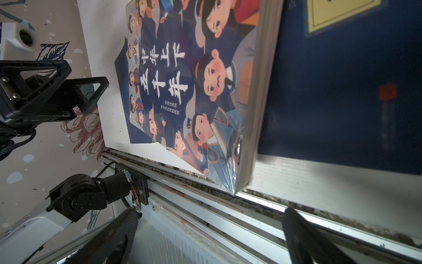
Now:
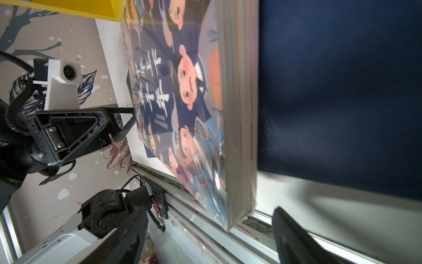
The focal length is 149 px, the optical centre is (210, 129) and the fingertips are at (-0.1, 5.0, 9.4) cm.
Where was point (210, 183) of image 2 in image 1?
[223, 159]
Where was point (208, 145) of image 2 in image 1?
[226, 130]
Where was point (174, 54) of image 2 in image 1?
[204, 54]
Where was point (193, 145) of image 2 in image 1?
[210, 130]
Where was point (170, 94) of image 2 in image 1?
[190, 86]
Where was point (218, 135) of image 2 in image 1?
[239, 122]
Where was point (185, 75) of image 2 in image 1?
[213, 73]
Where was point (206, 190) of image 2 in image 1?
[217, 165]
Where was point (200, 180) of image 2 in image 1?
[212, 158]
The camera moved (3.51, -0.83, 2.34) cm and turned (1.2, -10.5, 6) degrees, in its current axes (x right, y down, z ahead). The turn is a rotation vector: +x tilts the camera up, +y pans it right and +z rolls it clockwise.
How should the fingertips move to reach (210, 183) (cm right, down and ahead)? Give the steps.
In image 1: (223, 159)
Lens distortion: small
Corrected for the turn = (223, 159) rotated by (-1.2, 10.5, -6) degrees = (255, 160)
Disparity in x = 255 − 210 = 45 px
Pixels from centre = 255 − 210 = 45 px
Depth = (focal length × move right − pixels from centre × move ahead) ÷ disparity = (149 × 3.51 − 45 × 2.34) ÷ 45 = (522.99 − 105.3) ÷ 45 = 417.69 ÷ 45 = 9.3 cm
Right of the camera ≈ 0.0 cm
Down from the camera ≈ 3.1 cm
From the fingertips = (right, down, depth) − fingertips = (0.0, 3.1, 9.3) − (-0.1, 5.0, 9.4) = (0.1, -1.9, -0.1) cm
Between the fingers? maybe
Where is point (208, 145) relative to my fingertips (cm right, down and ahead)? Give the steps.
In image 1: (226, 130)
Lens distortion: small
Corrected for the turn = (226, 130) rotated by (-1.2, 10.5, -6) degrees = (255, 130)
Disparity in x = 255 − 208 = 47 px
Pixels from centre = 255 − 210 = 45 px
Depth = (focal length × move right − pixels from centre × move ahead) ÷ disparity = (149 × 3.51 − 45 × 2.34) ÷ 47 = (522.99 − 105.3) ÷ 47 = 417.69 ÷ 47 = 8.9 cm
Right of the camera = (x − centre x) × depth ÷ focal length = (208 − 210) × 8.9 ÷ 149 = -0.1 cm
Down from the camera = (y − centre y) × depth ÷ focal length = (145 − 129) × 8.9 ÷ 149 = 1.0 cm
From the fingertips = (right, down, depth) − fingertips = (-0.1, 1.0, 8.9) − (-0.1, 5.0, 9.4) = (0.0, -4.0, -0.5) cm
Between the fingers? no
